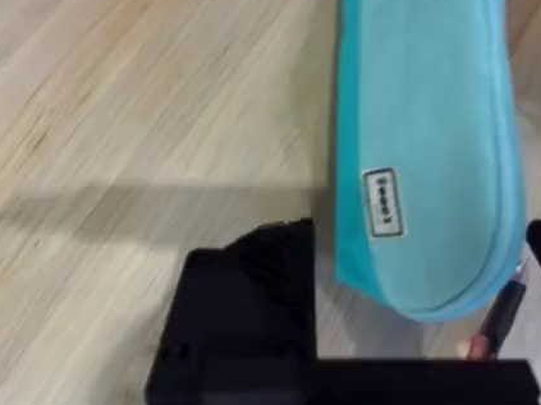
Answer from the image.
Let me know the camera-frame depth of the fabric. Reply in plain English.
The fabric has a depth from the camera of 20.2 centimetres.
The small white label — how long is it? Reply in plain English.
The true length of the small white label, not its pixel size, is 3.1 centimetres.
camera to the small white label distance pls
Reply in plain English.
In camera coordinates, the small white label has a depth of 21.9 centimetres.
